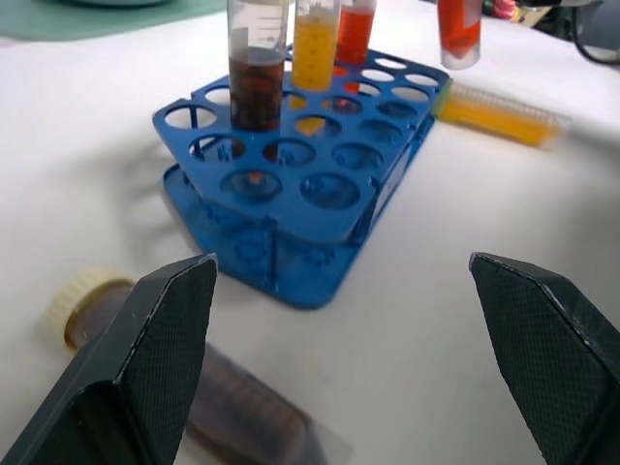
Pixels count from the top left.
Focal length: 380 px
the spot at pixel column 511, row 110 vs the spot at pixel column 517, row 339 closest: spot at pixel column 517, row 339
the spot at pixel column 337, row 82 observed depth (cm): 28.2
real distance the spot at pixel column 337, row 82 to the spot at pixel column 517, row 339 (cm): 24.4
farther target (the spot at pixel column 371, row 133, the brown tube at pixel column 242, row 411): spot at pixel column 371, row 133
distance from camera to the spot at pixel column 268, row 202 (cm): 17.3
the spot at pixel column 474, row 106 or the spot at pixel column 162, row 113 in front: spot at pixel column 162, row 113
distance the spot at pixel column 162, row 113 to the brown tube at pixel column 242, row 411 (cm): 16.9
